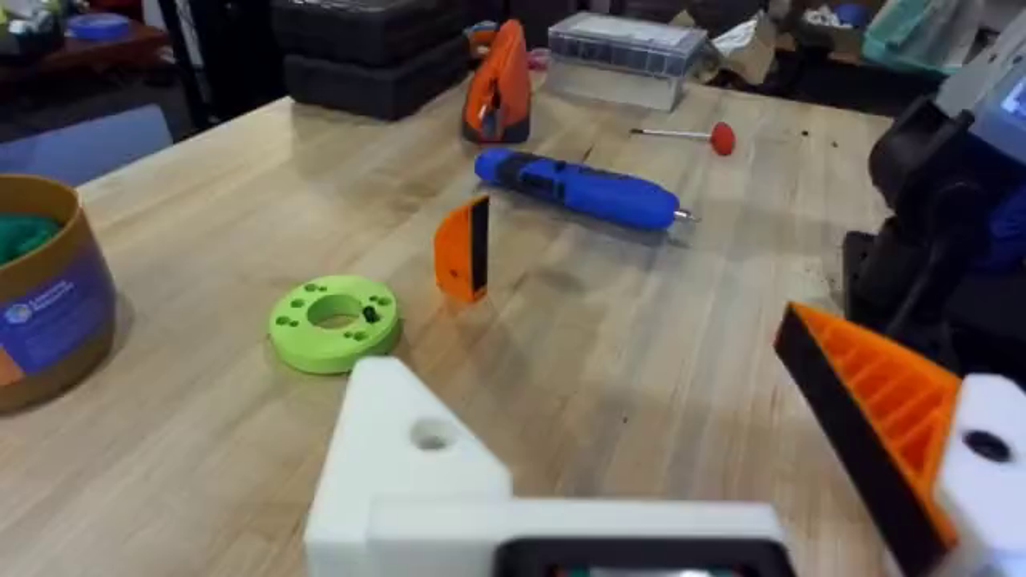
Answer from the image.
Question: Any idea how wide the blue screwdriver seen at <585, 189> is, in cm?
Answer: 4.6

Question: Guess the length of the blue screwdriver seen at <585, 189>. In cm, please.
Answer: 20.2

Question: Which is closest to the camera between the lime-green disc seen at <334, 322> and the blue screwdriver seen at <585, 189>?
Answer: lime-green disc

Question: nearer the camera? the yellow bucket seen at <39, 289> or the bare white holder seen at <407, 465>
Answer: bare white holder

